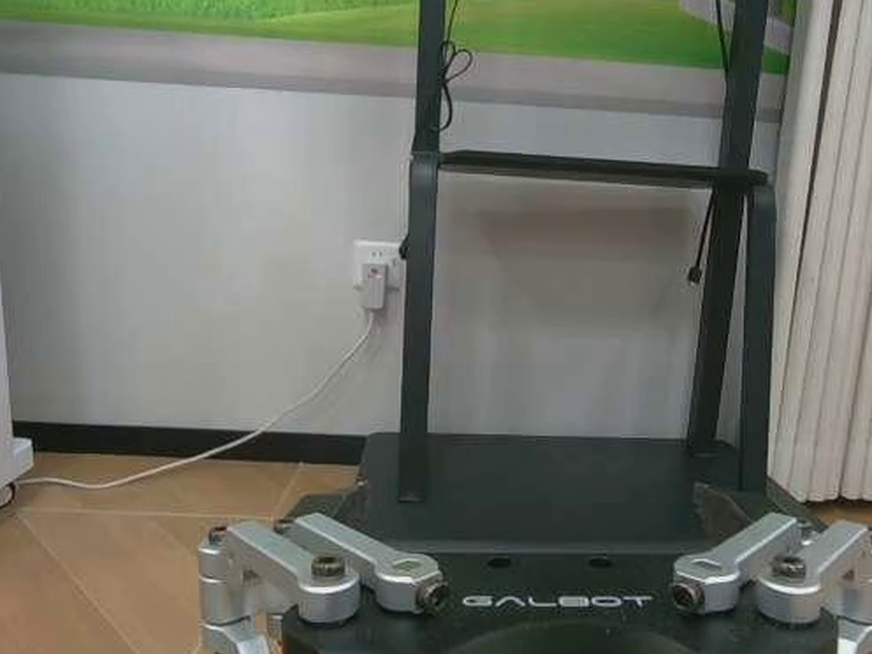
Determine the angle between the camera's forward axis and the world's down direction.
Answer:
78 deg
